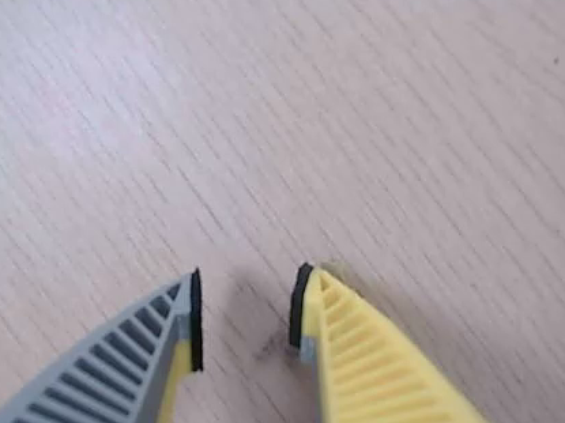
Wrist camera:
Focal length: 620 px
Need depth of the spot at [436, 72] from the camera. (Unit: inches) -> 4.8
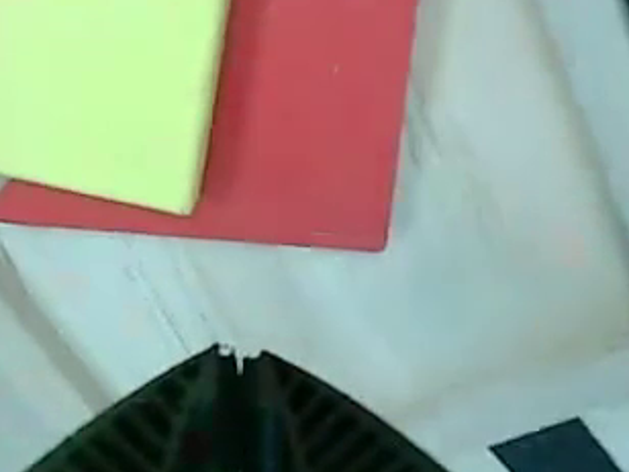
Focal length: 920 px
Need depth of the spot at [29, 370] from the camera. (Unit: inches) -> 6.9
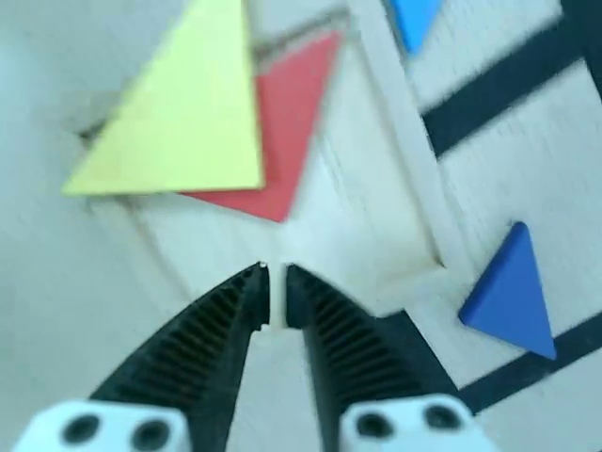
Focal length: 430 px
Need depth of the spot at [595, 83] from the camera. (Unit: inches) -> 6.1
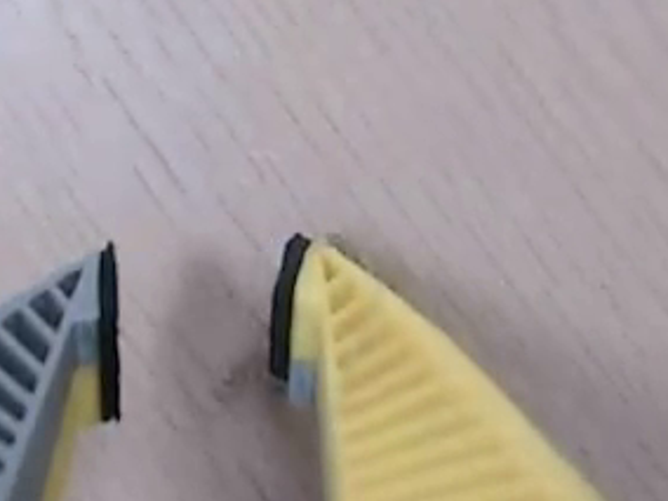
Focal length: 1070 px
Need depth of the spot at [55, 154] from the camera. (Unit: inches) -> 5.2
